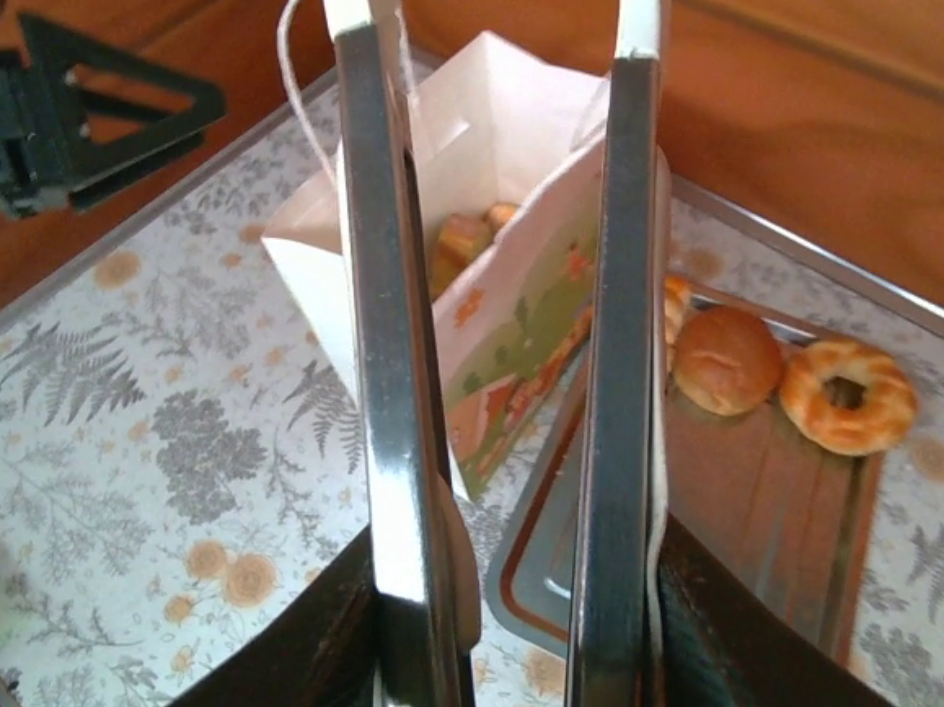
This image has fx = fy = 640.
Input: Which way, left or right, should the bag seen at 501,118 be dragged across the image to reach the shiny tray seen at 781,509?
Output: right
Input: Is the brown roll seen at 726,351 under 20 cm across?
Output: yes
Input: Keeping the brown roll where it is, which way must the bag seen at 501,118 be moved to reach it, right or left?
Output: right
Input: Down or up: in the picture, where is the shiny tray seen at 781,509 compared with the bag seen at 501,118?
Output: down
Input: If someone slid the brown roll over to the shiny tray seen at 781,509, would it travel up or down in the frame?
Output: down
